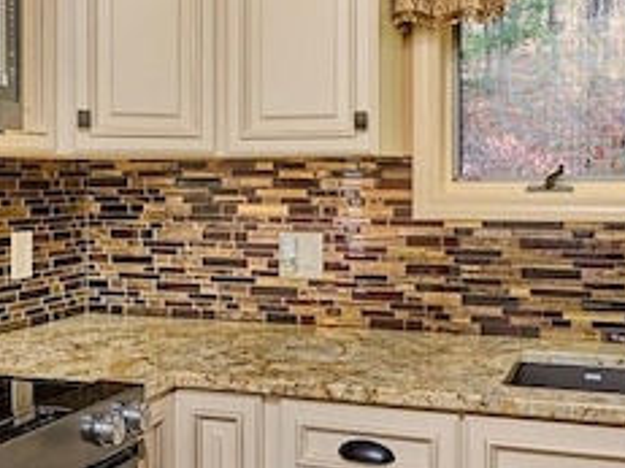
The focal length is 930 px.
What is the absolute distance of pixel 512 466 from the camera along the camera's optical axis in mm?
1770

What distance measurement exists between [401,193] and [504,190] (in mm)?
264

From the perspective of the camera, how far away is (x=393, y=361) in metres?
2.08

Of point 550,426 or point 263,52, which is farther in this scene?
point 263,52

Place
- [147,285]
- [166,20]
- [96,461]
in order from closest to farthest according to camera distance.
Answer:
1. [96,461]
2. [166,20]
3. [147,285]

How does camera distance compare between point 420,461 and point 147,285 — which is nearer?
point 420,461

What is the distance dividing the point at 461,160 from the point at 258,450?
0.95 m

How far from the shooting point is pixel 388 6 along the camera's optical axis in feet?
7.50

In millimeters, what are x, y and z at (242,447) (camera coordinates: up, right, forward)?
(-432, -142, 1951)

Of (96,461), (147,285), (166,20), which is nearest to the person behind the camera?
(96,461)

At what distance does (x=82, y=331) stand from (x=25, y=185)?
0.41m

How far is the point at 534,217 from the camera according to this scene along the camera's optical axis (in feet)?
7.60

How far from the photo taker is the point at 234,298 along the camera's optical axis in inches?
102

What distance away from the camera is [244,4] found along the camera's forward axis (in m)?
2.25

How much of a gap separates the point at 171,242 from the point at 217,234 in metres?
0.14

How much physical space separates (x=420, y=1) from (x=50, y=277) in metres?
1.24

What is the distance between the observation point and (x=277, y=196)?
252 cm

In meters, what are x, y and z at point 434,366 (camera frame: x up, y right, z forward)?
(-0.28, 0.26, 2.02)

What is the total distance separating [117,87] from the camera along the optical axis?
216 cm

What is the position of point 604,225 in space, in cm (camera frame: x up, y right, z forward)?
(2, 71, 226)

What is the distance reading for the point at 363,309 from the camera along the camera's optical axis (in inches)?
97.1

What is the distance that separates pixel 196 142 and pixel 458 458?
38.3 inches
